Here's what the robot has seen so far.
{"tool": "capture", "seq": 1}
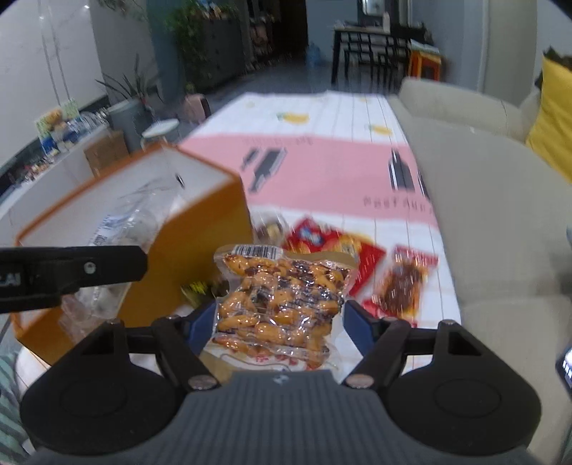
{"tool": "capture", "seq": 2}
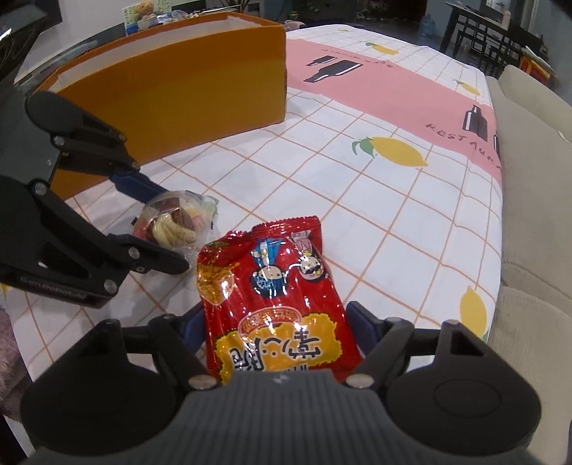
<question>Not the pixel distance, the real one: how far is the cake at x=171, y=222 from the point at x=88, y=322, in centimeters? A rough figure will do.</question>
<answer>Best guess: 10 cm.</answer>
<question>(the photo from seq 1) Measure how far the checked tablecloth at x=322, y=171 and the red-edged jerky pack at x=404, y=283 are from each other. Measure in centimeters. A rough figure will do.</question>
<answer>Roughly 28 cm in a straight line.</answer>
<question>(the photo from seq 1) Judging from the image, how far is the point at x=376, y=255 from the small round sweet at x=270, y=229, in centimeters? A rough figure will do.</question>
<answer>My estimate is 14 cm.</answer>
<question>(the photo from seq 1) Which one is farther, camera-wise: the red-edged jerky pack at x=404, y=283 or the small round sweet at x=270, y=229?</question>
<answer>My answer is the small round sweet.</answer>
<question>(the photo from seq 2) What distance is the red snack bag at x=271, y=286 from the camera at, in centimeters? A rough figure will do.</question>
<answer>The red snack bag at x=271, y=286 sits about 13 cm away.</answer>
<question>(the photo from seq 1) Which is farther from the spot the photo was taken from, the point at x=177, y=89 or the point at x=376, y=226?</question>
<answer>The point at x=177, y=89, it's more distant.</answer>
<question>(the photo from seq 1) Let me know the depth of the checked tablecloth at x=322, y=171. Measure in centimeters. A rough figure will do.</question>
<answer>Close to 49 cm.</answer>
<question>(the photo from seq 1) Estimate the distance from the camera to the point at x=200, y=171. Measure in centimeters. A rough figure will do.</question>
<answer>The camera is 34 cm from the point at x=200, y=171.</answer>
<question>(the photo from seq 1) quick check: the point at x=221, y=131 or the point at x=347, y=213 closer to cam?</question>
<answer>The point at x=347, y=213, it seems.</answer>
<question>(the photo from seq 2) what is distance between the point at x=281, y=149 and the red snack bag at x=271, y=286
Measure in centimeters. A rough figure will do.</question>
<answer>They're about 17 cm apart.</answer>
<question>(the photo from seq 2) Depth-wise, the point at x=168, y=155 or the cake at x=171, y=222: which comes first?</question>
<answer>Should be the cake at x=171, y=222.</answer>
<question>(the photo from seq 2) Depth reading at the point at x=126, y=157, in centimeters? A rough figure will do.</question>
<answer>Roughly 15 cm.</answer>
